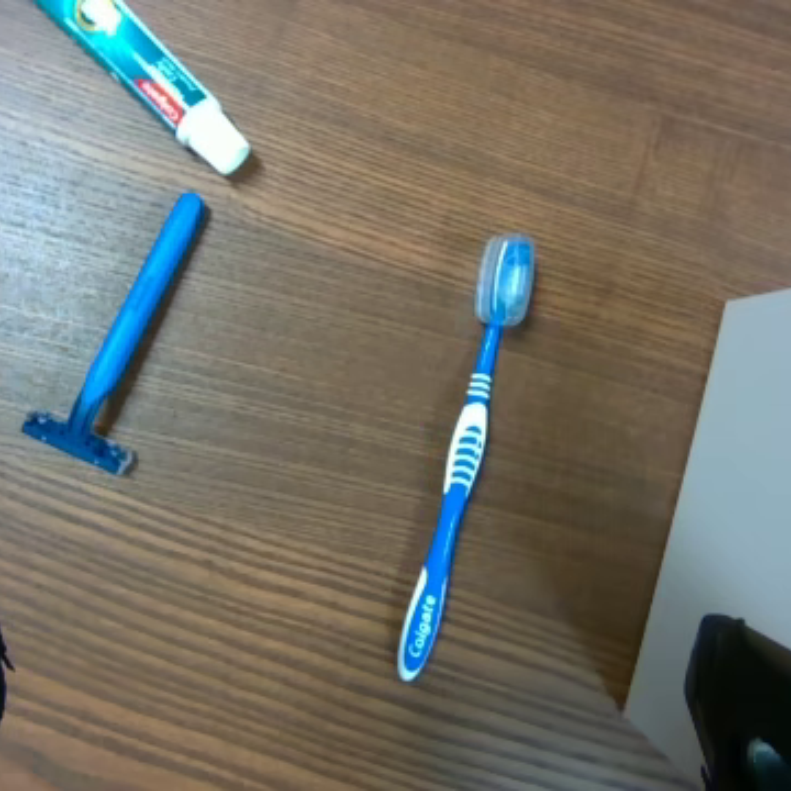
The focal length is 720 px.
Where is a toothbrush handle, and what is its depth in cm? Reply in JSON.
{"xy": [469, 436], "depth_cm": 28.4}
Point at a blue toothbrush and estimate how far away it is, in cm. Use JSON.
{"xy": [508, 260], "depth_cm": 27.7}
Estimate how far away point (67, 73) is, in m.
0.286
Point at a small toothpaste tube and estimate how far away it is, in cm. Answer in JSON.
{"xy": [121, 40], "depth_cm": 26.9}
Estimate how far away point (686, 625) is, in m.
0.274
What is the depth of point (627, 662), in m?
0.304
